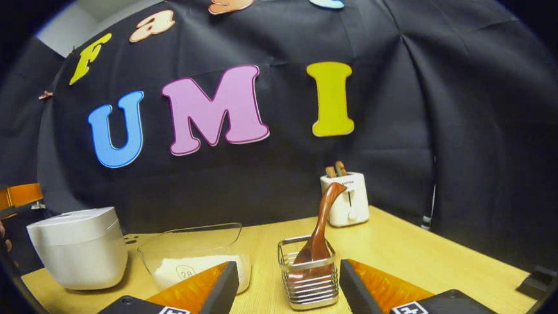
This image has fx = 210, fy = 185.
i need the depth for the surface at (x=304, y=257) Around 9.6 in.
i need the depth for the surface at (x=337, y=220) Around 22.3 in.
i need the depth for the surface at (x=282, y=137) Around 27.5 in.
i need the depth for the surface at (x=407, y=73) Around 23.9 in.
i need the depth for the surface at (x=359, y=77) Around 26.2 in.
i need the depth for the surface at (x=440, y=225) Around 21.2 in.
